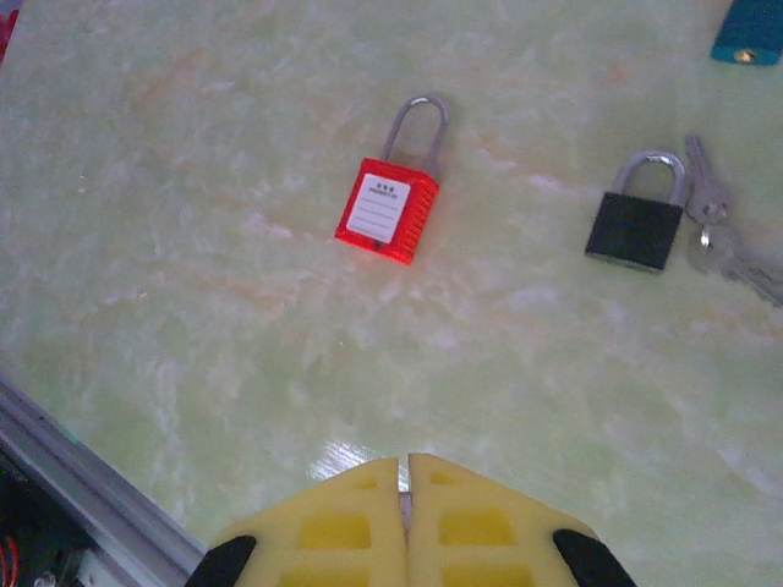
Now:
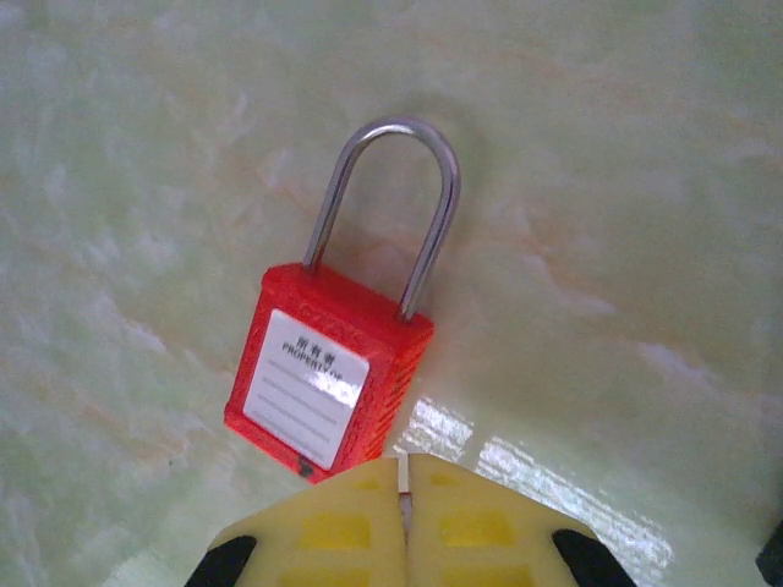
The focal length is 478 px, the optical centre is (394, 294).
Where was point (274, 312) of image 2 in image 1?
[366, 174]
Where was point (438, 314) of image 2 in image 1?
[441, 182]
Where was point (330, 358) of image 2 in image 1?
[392, 189]
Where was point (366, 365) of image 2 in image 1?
[409, 187]
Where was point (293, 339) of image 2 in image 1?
[374, 185]
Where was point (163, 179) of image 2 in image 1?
[302, 148]
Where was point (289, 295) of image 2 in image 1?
[374, 165]
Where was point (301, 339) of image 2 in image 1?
[378, 184]
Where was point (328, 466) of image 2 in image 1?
[388, 241]
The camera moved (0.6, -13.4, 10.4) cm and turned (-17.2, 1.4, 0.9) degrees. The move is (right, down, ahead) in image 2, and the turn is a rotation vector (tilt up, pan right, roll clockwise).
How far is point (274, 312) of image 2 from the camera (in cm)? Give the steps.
In image 1: (366, 174)
Lens distortion: small
Without the rotation = (366, 174) rotated by (17.2, -1.4, -0.9) degrees = (346, 4)
Disparity in y = 4 - 312 = -308 px
Pixels from centre = 4 - 294 = -290 px
Depth = (focal length * move down - pixels from centre * move ahead) / disparity = (478 * (-13.4) - (-290) * 10.4) / (-308) = (-6405.2 - (-3016)) / (-308) = -3389.2 / (-308) = 11.0 cm
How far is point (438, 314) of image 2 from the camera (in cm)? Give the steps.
In image 1: (441, 182)
Lens distortion: small
Without the rotation = (441, 182) rotated by (17.2, -1.4, -0.9) degrees = (431, 13)
Disparity in y = 13 - 314 = -301 px
Pixels from centre = 13 - 294 = -281 px
Depth = (focal length * move down - pixels from centre * move ahead) / disparity = (478 * (-13.4) - (-281) * 10.4) / (-301) = (-6405.2 - (-2922.4)) / (-301) = -3482.8 / (-301) = 11.6 cm
